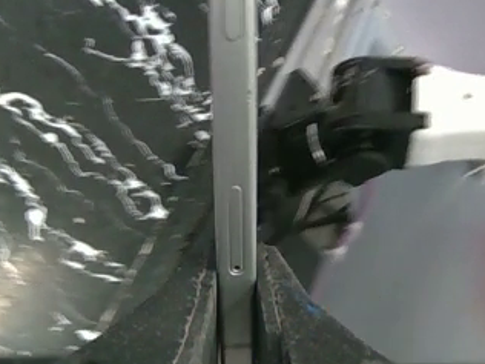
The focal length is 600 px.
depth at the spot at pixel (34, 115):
40.7 centimeters
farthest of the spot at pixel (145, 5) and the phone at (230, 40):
the spot at pixel (145, 5)
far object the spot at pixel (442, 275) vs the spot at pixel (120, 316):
the spot at pixel (442, 275)
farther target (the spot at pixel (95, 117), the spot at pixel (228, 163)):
the spot at pixel (95, 117)
